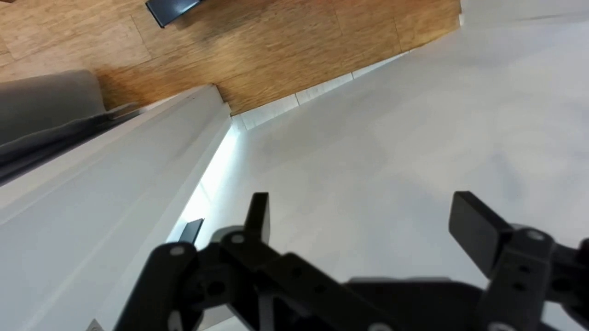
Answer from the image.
### How far would I have to move to get from point (424,63) to the wood floor located at (276,41) in a straight line?
1: 18 inches
2: 37 inches
3: 26 inches
1

### Need depth of the wood floor located at (276,41) from the camera.
1: 7 inches
2: 43 inches
3: 12 inches
4: 23 inches
2

### what depth is point (223,122) at
1: 122 inches
2: 39 inches
3: 69 inches
2

### Would point (167,92) be farther from the viewpoint than point (296,242)?
1: No
2: Yes
2

### Is point (75,217) in excess of 30 inches from the lens?
1: No
2: Yes
1

### Please tell me the depth of point (245,207) as seen from the camera.
1: 5 inches
2: 14 inches
3: 9 inches
4: 23 inches
4

